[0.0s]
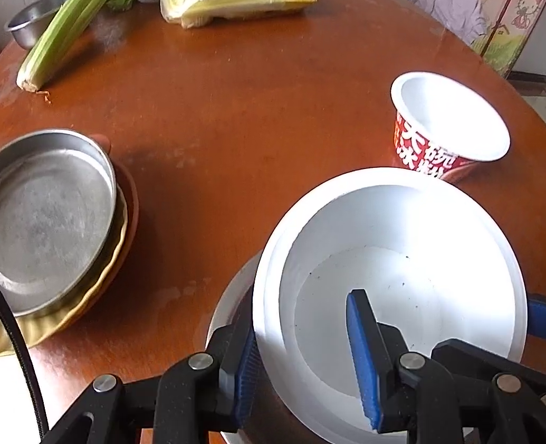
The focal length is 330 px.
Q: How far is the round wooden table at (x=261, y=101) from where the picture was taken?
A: 29.0 centimeters.
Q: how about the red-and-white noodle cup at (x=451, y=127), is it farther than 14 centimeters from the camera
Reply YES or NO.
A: YES.
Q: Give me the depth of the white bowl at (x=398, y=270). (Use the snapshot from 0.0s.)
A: 15.0 centimeters.
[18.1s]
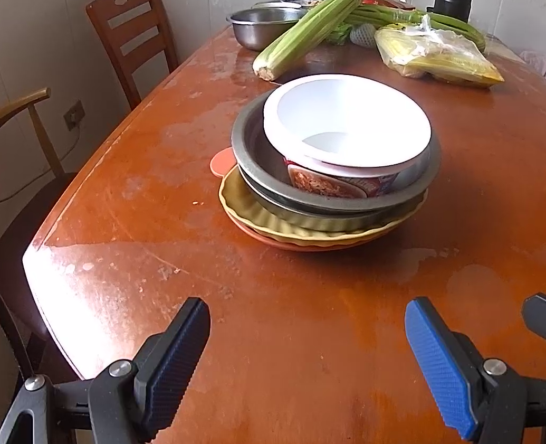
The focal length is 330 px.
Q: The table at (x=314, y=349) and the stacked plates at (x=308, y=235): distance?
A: 6.9 centimeters.
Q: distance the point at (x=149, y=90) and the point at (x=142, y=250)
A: 135.1 centimeters.
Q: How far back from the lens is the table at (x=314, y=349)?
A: 18.3 centimeters.
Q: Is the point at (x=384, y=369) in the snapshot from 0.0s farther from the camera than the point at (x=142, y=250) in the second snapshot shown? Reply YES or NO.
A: NO.
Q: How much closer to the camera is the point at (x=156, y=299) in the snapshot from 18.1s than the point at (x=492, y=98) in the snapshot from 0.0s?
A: 12.4 centimeters.
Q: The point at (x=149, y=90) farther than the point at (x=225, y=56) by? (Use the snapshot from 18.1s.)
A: 80.6 centimeters.
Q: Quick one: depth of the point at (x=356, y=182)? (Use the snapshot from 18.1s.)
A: 17.1 centimeters.
